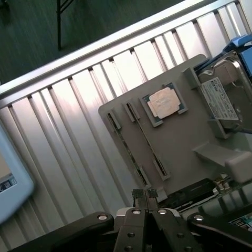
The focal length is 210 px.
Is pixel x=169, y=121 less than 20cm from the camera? No
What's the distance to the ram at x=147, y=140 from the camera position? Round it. I'd estimate 34cm.
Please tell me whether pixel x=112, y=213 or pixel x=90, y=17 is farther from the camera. Pixel x=90, y=17 is further away.
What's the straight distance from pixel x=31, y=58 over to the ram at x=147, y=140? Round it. I'd say 110cm.
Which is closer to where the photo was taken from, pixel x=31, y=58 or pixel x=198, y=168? The closer one is pixel x=198, y=168.
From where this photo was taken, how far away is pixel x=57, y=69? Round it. Estimated at 37cm.
